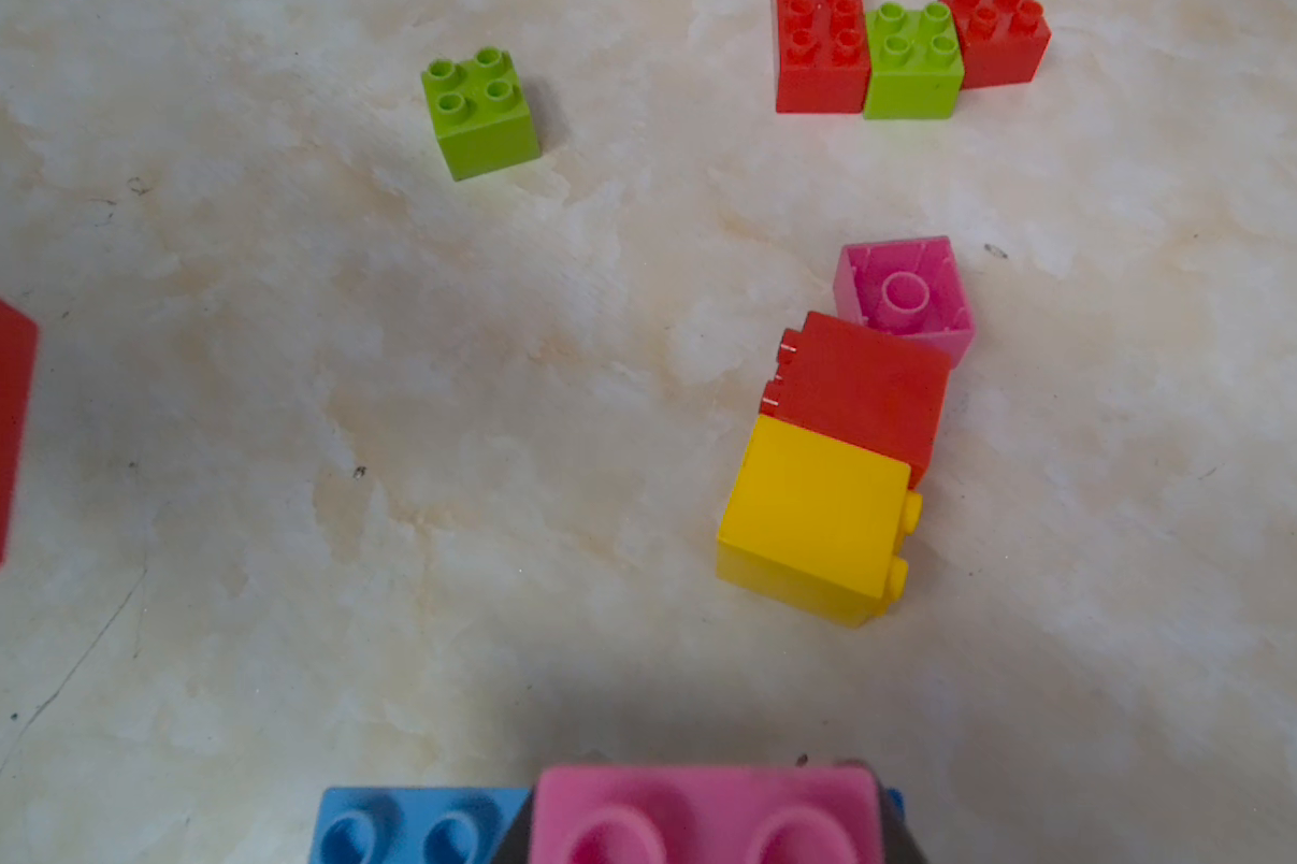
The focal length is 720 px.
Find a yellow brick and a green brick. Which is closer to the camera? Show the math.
Yellow brick: pixel (823, 512), depth ≈ 16.8 cm
Green brick: pixel (487, 135), depth ≈ 24.3 cm
Comparison: 16.8 < 24.3
Closer to the camera: yellow brick
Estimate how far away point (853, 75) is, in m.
0.252
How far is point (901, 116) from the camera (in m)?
0.264
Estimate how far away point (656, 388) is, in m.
0.217
